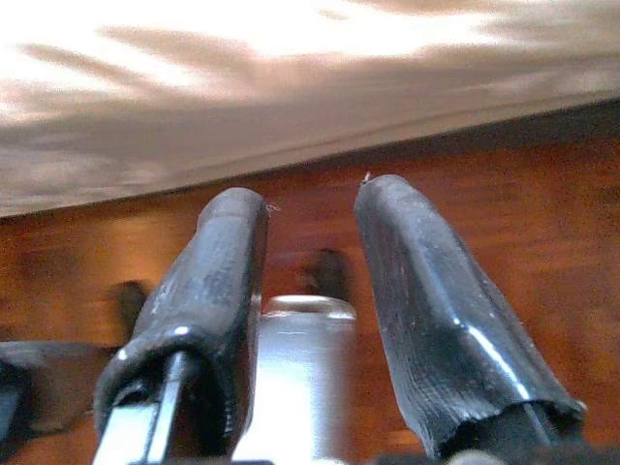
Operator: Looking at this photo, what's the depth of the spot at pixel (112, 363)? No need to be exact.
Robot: 6 cm
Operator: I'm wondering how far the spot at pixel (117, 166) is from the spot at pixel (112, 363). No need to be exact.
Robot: 36 cm
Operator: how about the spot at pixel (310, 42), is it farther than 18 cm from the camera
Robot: yes
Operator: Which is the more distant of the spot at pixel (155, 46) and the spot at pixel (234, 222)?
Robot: the spot at pixel (155, 46)
